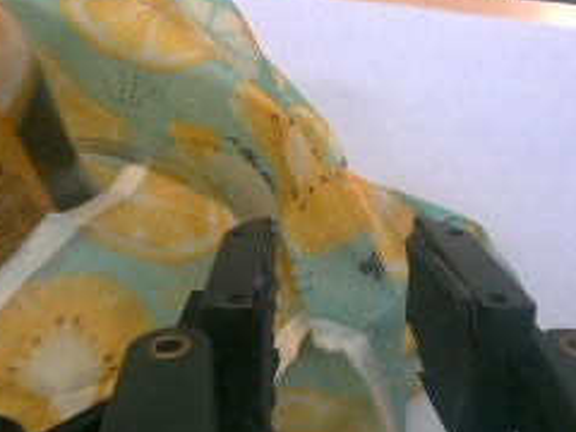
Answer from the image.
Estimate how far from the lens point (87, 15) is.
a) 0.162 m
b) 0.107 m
a)
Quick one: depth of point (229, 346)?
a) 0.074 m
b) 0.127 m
a)
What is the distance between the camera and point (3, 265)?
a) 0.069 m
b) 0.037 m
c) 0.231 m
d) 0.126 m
d)
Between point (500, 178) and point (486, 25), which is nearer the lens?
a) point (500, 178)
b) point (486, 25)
a)
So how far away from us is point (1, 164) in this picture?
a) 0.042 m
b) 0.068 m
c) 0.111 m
c)
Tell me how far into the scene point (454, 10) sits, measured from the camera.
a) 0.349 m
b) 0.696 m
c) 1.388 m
a)
